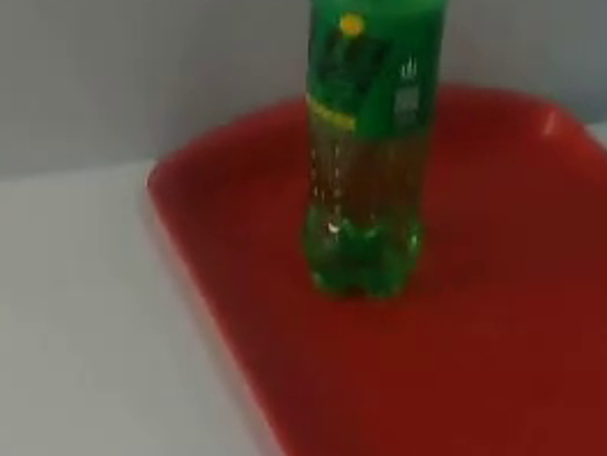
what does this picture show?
a green plastic drink bottle stands on a red tray, which sits on a white surface by a grey wall.
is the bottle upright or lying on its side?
upright
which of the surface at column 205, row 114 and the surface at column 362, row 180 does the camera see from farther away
The surface at column 205, row 114
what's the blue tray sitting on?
the tray is actually red, and it's on a white surface.
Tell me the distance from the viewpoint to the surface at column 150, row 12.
Approximately 71.5 centimeters
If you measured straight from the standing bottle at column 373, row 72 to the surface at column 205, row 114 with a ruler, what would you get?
Approximately 18.6 centimeters
